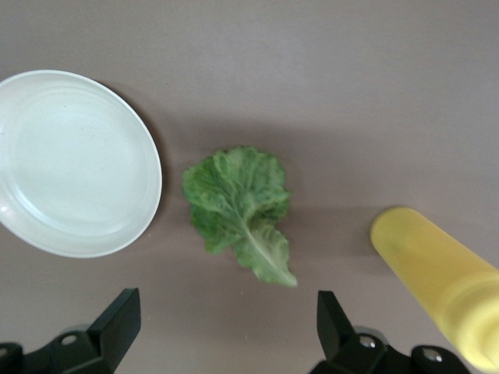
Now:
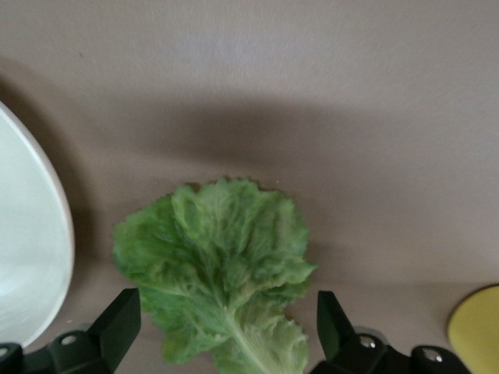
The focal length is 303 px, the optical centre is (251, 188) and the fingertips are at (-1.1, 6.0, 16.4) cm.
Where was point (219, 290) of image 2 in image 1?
[237, 207]
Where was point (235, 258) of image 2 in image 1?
[246, 189]
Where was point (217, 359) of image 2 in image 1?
[236, 250]
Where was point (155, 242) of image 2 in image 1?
[203, 182]
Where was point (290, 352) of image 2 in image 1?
[278, 249]
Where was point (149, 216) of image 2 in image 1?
[199, 168]
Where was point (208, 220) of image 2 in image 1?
[232, 167]
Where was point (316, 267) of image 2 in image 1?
[290, 193]
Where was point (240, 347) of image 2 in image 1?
[250, 243]
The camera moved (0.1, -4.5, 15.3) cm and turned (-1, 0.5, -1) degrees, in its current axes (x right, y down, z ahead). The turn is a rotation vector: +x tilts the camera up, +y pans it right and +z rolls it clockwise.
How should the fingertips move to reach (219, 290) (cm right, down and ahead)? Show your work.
In image 1: (237, 207)
Lens distortion: small
With the camera's turn undone = (237, 207) rotated by (1, -0.5, 1) degrees = (234, 201)
Disparity in y = 201 - 290 = -89 px
Pixels from centre = 201 - 188 = 13 px
Depth = (focal length × move down - pixels from centre × move ahead) / disparity = (303 × (-4.5) - 13 × 15.3) / (-89) = (-1363.5 - 198.9) / (-89) = -1562.4 / (-89) = 17.6 cm
Right of the camera = (x - centre x) × depth / focal length = (219 - 251) × 17.6 / 303 = -1.9 cm
Down from the camera = (y - centre y) × depth / focal length = (290 - 188) × 17.6 / 303 = 5.9 cm
From the fingertips = (right, down, depth) - fingertips = (-1.9, 5.9, 17.6) - (-1.1, 6.0, 16.4) = (-0.8, -0.1, 1.2) cm
Between the fingers? maybe
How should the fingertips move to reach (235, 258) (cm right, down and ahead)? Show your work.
In image 1: (246, 189)
Lens distortion: small
With the camera's turn undone = (246, 189) rotated by (1, -0.5, 1) degrees = (243, 184)
Disparity in y = 184 - 258 = -74 px
Pixels from centre = 184 - 188 = -4 px
Depth = (focal length × move down - pixels from centre × move ahead) / disparity = (303 × (-4.5) - (-4) × 15.3) / (-74) = (-1363.5 - (-61.2)) / (-74) = -1302.3 / (-74) = 17.6 cm
Right of the camera = (x - centre x) × depth / focal length = (235 - 251) × 17.6 / 303 = -0.9 cm
Down from the camera = (y - centre y) × depth / focal length = (258 - 188) × 17.6 / 303 = 4.1 cm
From the fingertips = (right, down, depth) - fingertips = (-0.9, 4.1, 17.6) - (-1.1, 6.0, 16.4) = (0.2, -1.9, 1.2) cm
Between the fingers? maybe
